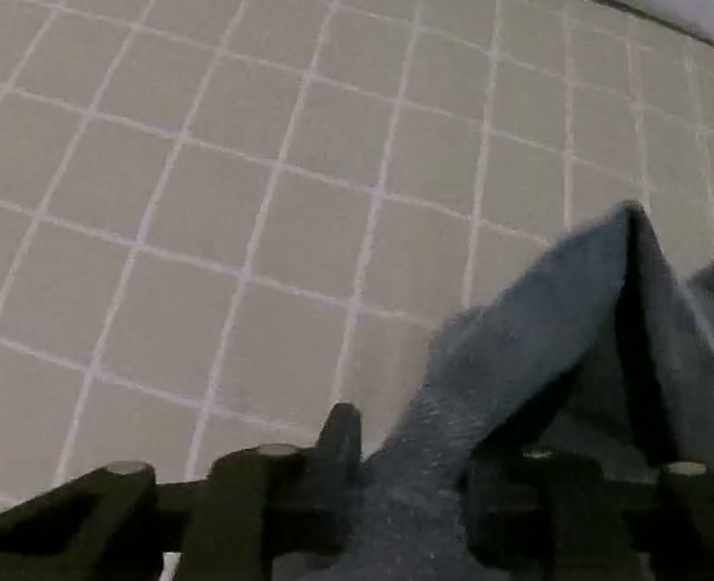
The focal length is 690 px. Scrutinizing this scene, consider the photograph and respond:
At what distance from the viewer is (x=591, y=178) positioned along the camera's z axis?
0.294 m

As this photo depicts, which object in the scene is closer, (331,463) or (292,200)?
(331,463)

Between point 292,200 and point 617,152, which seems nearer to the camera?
point 292,200

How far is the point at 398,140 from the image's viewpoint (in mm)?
280

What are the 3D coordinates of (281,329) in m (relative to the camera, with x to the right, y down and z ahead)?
(-0.026, 0.013, 0.235)

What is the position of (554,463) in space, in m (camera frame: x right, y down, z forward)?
(0.029, 0.026, 0.099)

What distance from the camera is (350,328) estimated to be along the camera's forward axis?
24.0 centimetres

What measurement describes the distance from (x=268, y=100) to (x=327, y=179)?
0.044 m

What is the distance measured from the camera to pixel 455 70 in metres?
0.304

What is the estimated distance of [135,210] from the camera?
0.793ft

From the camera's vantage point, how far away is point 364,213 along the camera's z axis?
261 millimetres

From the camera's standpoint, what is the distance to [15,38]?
0.859 ft

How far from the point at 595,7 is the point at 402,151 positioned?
17.2cm

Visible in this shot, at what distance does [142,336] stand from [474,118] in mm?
168

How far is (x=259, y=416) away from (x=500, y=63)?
201mm

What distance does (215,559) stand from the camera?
2.91 inches

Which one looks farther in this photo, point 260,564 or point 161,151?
point 161,151
